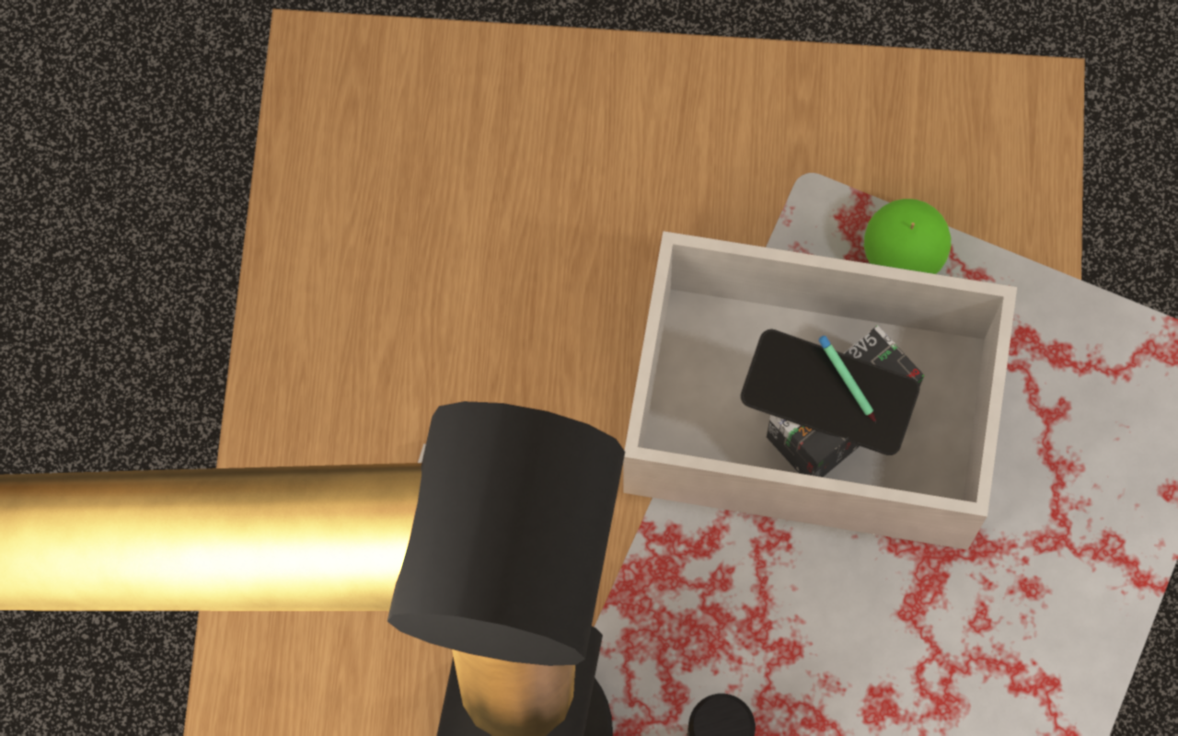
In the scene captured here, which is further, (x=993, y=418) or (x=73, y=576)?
(x=993, y=418)

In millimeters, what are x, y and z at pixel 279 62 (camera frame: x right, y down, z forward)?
(-285, -281, 2254)

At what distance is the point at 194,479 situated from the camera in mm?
1422

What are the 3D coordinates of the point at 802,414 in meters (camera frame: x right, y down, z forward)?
(0.179, 0.039, 2.055)

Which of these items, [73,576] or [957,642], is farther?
[957,642]

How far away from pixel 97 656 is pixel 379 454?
81.1 centimetres

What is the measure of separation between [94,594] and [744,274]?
81.7cm

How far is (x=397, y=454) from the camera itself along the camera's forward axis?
214.2 centimetres

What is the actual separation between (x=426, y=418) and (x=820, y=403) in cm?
35.0

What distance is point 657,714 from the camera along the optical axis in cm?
207.0

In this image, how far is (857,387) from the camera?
6.713 ft

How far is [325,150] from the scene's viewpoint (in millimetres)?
2228

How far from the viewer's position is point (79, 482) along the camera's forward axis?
4.790ft

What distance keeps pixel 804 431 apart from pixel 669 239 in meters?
0.198

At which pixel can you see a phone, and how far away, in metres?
(824, 395), 2.057 metres

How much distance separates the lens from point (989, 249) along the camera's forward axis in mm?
2189

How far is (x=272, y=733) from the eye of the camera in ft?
6.795
